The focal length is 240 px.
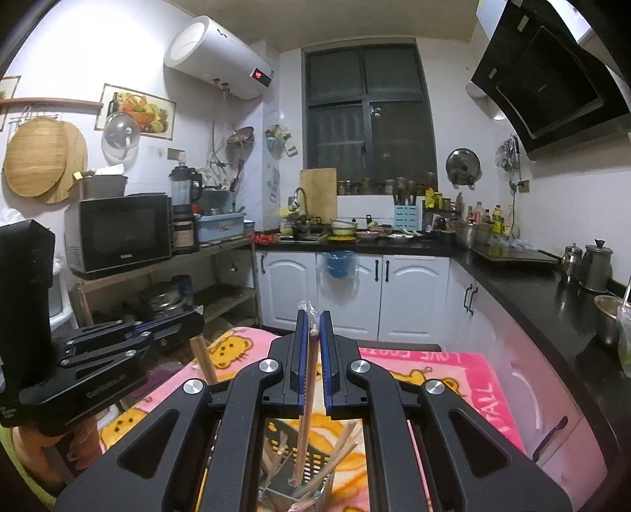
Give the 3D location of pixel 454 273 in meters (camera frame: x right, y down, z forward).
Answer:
(0.776, 0.082, 1.166)

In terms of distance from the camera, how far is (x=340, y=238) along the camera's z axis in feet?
5.174

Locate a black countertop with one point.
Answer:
[525,292]

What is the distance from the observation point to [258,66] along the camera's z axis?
52.91 inches

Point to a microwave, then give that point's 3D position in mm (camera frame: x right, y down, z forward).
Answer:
(122, 232), at (-708, -97, 694)

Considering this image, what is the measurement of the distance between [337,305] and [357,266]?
293 mm

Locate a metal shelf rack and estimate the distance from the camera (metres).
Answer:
[230, 297], 1.484 metres

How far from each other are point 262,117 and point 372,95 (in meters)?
1.015

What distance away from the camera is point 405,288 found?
4.475 feet

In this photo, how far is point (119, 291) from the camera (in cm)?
98.3

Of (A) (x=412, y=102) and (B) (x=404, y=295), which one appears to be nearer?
(B) (x=404, y=295)

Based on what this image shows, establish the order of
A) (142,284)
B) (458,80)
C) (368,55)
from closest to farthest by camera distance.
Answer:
1. (142,284)
2. (458,80)
3. (368,55)

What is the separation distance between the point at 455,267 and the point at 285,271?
3.464 feet

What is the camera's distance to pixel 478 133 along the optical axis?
1432mm

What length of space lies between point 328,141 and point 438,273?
153.1 cm

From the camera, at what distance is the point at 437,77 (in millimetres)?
1448

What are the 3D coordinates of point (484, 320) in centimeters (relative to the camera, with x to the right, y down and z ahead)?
(61.8, 22.1, 69.0)

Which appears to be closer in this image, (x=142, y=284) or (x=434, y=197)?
(x=142, y=284)

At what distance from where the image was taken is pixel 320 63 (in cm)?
188.1

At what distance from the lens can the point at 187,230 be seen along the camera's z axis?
1.070 meters
